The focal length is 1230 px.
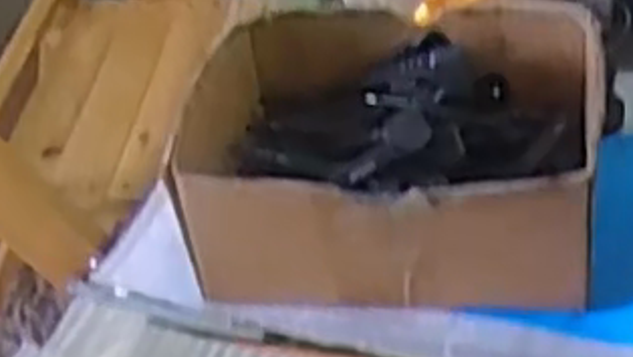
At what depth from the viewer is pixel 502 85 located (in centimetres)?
53.2

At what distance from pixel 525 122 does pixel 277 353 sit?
13.9cm

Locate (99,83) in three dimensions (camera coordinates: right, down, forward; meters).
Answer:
(-0.180, -0.079, 1.039)

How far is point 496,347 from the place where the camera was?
463 millimetres

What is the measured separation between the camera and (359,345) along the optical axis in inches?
18.66

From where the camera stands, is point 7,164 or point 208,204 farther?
point 7,164

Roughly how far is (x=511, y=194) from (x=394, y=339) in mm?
80

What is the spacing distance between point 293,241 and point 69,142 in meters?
0.564

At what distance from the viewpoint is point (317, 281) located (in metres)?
0.480

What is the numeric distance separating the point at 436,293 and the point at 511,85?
113 millimetres

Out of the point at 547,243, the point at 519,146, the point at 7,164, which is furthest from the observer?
the point at 7,164

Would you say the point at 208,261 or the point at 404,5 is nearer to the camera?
the point at 208,261

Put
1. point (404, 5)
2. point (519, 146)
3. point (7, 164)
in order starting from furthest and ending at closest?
point (7, 164)
point (404, 5)
point (519, 146)

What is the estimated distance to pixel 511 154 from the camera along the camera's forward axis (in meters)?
0.488

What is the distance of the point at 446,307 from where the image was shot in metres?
0.477

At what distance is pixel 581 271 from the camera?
454mm

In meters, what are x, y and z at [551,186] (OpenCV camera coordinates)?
(0.082, 0.003, 0.427)

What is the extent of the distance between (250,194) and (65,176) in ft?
1.783

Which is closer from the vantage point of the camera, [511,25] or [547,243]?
[547,243]

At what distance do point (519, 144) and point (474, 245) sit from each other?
0.060m

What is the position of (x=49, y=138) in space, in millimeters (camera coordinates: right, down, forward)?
(-211, -32, 994)

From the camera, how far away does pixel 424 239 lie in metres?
0.453

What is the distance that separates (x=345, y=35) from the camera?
52.7 centimetres
